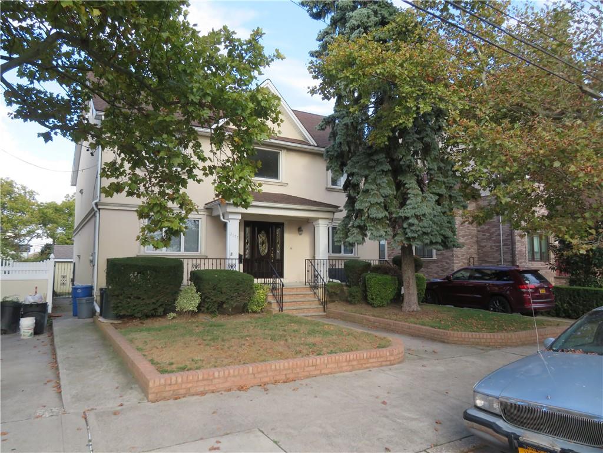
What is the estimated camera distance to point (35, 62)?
23.3 ft

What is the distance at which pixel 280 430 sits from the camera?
4.45 meters

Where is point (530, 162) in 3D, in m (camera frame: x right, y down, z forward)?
(4.33, -1.21, 7.67)

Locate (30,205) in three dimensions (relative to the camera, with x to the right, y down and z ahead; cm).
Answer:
(-2758, -213, 4131)

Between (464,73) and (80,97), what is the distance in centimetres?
894

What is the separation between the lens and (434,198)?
11445 millimetres

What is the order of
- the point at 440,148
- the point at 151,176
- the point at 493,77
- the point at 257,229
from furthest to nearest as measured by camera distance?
the point at 257,229, the point at 440,148, the point at 493,77, the point at 151,176

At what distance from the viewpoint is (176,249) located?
13336 millimetres

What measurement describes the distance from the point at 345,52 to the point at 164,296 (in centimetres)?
773

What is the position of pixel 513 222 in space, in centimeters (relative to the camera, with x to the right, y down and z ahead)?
(478, -9, 912)

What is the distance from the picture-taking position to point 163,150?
716 centimetres

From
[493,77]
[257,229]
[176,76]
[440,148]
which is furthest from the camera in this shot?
[257,229]

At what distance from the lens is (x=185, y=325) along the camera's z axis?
31.4ft

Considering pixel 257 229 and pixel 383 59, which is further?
pixel 257 229

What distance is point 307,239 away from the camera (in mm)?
16141

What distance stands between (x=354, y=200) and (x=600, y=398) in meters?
9.75

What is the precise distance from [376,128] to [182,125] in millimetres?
5840

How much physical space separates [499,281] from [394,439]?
1065 centimetres

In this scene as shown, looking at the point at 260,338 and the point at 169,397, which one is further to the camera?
the point at 260,338

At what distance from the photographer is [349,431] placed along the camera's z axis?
176 inches

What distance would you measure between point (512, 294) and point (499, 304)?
2.13 ft

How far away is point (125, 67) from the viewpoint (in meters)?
7.44

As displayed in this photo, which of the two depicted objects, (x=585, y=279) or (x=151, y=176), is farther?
(x=585, y=279)
